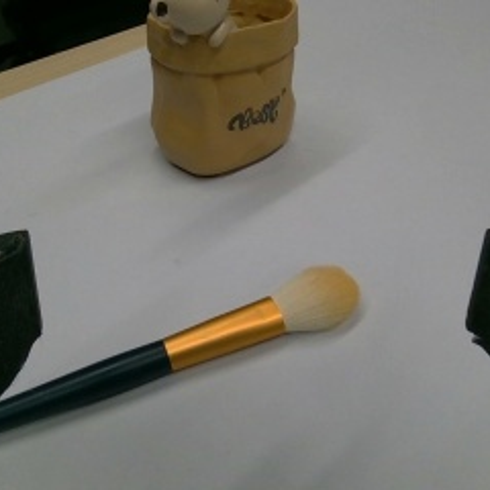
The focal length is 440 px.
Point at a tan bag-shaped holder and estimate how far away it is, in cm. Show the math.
Pixel: (227, 96)
Edge pixels: (154, 88), (290, 88)
Span in the image = 290 - 154 = 136 px
True span ≈ 7.2 cm
Depth = focal length · true span / span in the image = 440 · 7.2 / 136 = 23.3 cm
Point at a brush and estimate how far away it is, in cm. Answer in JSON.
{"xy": [199, 346], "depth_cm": 16.4}
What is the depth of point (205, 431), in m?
0.147
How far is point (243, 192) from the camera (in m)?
0.235
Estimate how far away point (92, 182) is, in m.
0.250
